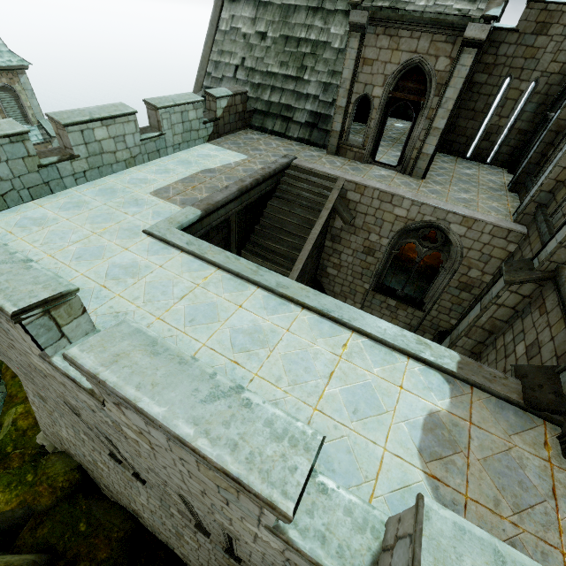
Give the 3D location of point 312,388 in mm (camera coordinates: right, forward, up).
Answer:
(469, 4484, -1675)

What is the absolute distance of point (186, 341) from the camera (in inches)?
192

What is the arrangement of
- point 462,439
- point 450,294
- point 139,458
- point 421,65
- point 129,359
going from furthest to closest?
1. point 450,294
2. point 421,65
3. point 139,458
4. point 462,439
5. point 129,359

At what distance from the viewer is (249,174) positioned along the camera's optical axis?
10.1m

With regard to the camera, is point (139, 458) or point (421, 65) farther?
point (421, 65)

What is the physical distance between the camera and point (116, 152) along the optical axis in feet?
29.9

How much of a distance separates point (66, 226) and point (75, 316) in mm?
4697

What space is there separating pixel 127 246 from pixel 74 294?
3.38 m

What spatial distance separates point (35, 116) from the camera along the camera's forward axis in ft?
99.3

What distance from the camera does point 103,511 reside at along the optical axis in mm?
10641

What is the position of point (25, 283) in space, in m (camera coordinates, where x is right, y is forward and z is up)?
(-2.96, 3.24, -0.01)

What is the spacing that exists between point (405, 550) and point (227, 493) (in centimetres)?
152

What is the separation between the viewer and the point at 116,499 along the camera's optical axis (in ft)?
36.5

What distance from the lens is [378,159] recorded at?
42.8 ft

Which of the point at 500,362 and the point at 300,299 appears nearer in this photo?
the point at 300,299

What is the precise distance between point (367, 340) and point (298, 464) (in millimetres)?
3453

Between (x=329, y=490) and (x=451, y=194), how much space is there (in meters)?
11.5

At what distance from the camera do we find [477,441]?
414 centimetres

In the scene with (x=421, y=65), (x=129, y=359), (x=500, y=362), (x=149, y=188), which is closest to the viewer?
(x=129, y=359)

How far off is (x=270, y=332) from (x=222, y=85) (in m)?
15.3

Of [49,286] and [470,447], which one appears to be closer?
[49,286]

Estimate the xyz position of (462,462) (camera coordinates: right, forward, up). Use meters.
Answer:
(2.48, 3.91, -2.48)

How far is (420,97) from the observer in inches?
409
